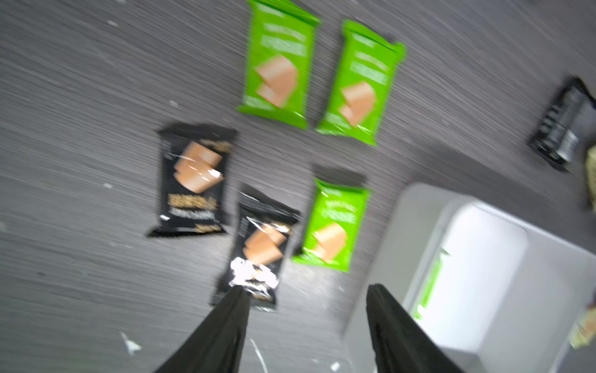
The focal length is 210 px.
For alignment with the black packet at (195, 145), how should the TCP move across and up or down in its own frame?
0.073m left and 0.044m up
From the jaws, how far left or right is the bright green packet at (340, 202)?
0.034m right
How far forward must the end effector still travel before its fingertips draw level with the black packet at (195, 145)?
0.077m
